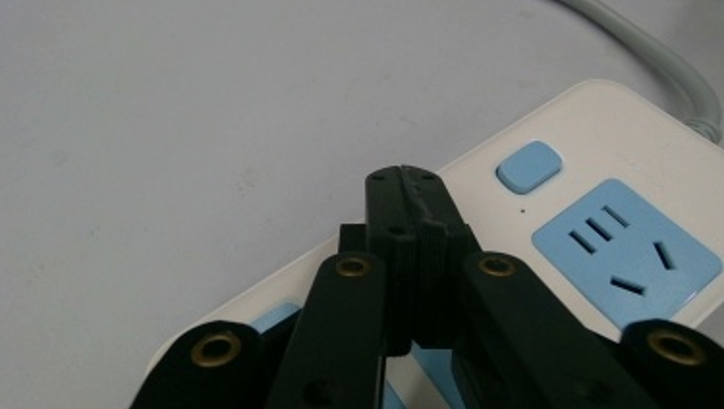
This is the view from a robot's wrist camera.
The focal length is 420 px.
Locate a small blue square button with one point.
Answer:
(528, 164)
